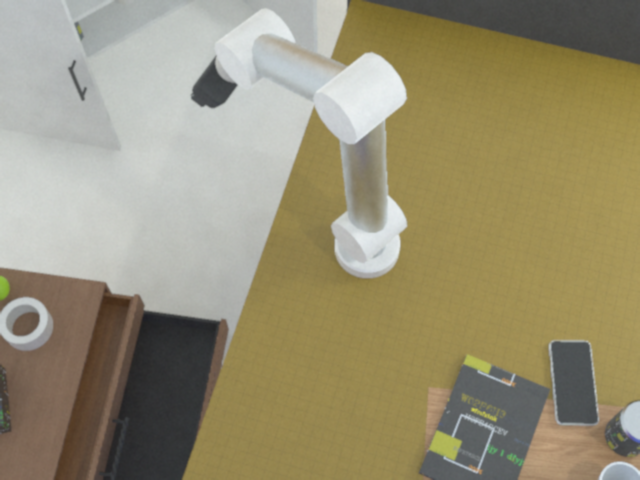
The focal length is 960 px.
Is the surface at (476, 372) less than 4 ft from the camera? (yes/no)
No
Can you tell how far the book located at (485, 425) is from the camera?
5.5 ft
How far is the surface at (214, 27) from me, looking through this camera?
10.0 ft
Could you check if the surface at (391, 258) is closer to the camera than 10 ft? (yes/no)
Yes
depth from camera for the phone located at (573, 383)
5.6 ft
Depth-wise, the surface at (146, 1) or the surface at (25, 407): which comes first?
The surface at (25, 407)
